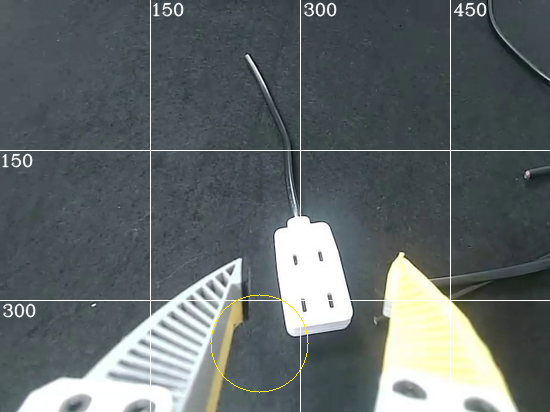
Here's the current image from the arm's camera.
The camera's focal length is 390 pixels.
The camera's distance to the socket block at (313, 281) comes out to 17.1 cm.
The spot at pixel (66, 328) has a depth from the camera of 18.6 cm.
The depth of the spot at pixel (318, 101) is 24.3 cm.
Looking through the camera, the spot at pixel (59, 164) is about 22.9 cm away.
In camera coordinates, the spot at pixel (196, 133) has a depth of 23.5 cm.
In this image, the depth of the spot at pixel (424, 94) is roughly 24.3 cm.
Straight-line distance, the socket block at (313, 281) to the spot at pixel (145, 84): 17.1 cm.
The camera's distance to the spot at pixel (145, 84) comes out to 25.5 cm.
